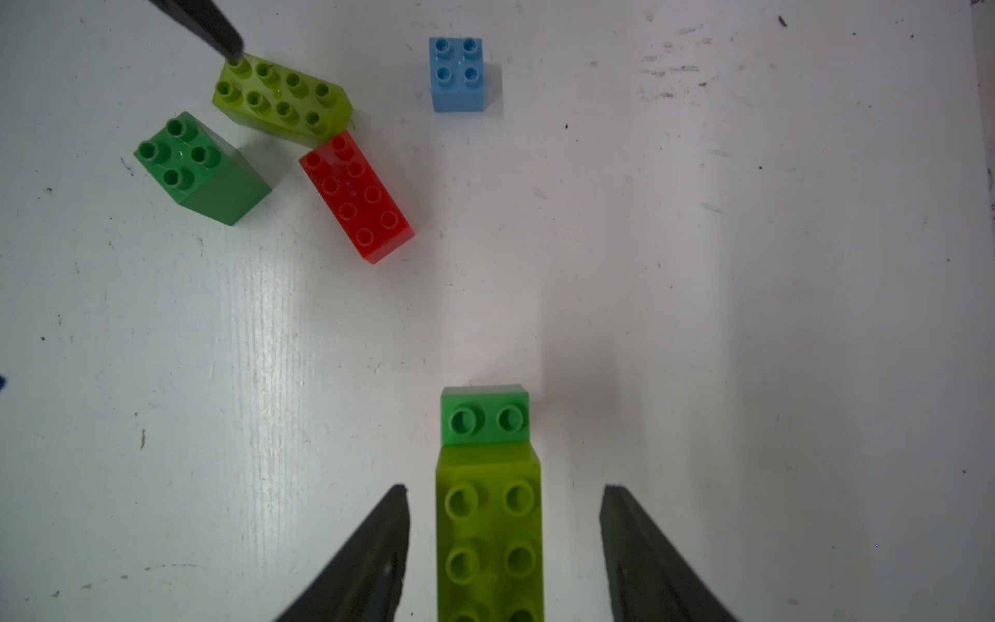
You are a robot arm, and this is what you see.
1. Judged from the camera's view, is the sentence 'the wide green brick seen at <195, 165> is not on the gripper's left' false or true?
false
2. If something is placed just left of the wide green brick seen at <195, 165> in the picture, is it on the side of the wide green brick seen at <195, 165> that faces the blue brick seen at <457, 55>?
no
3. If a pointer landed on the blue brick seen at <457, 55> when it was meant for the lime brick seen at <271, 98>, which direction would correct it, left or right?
left
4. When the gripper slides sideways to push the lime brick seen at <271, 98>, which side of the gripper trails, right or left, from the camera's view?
right
